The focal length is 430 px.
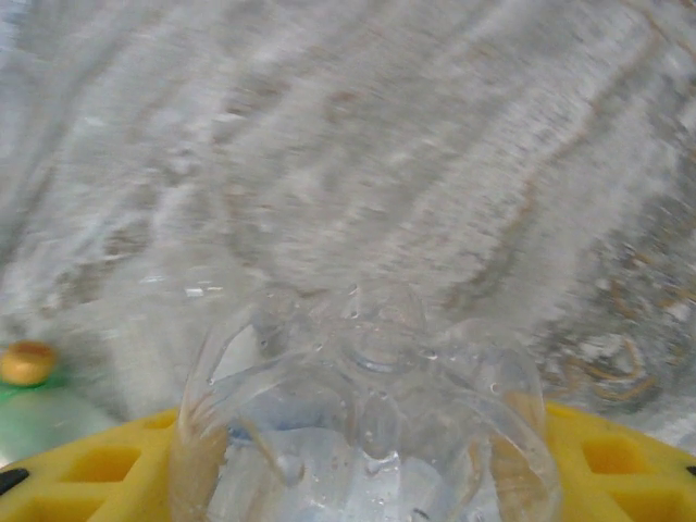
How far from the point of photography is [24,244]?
0.33 meters

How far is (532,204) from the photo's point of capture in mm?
141

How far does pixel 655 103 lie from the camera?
0.12 m

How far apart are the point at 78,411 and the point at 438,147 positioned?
26.2 centimetres

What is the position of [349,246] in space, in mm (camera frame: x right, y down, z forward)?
(0, -6, 178)

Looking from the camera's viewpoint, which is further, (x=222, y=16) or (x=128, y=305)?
(x=128, y=305)

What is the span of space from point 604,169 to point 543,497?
0.10 meters

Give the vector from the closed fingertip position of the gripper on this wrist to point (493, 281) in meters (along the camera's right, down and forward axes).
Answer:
(0.049, -0.029, 0.055)

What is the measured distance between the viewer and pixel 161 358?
0.24 metres

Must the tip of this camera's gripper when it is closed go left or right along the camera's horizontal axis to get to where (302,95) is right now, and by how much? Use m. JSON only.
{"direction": "left", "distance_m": 0.022}

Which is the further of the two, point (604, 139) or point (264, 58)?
point (264, 58)

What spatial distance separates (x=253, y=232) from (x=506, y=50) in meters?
0.13

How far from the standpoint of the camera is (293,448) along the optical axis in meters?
0.07

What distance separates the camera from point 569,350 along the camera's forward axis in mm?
137

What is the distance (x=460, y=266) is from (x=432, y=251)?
0.01 m

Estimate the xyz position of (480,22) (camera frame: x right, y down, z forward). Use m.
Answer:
(0.046, -0.084, 0.148)

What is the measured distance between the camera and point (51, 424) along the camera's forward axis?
0.24m

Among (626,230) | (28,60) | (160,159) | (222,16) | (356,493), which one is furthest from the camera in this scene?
(28,60)

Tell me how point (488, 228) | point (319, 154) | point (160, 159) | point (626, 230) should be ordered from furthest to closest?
point (160, 159), point (319, 154), point (488, 228), point (626, 230)

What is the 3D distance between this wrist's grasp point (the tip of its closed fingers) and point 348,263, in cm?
9.2

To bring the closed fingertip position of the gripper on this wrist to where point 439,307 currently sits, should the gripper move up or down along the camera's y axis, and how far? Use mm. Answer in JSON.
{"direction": "up", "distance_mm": 18}

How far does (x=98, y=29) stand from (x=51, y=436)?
247 mm

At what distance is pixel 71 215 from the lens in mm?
291

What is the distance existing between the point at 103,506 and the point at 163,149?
0.22m

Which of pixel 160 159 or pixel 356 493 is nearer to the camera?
pixel 356 493

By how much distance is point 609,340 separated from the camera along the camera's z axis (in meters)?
0.13

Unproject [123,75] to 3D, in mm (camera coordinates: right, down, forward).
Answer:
(-137, -113, 255)
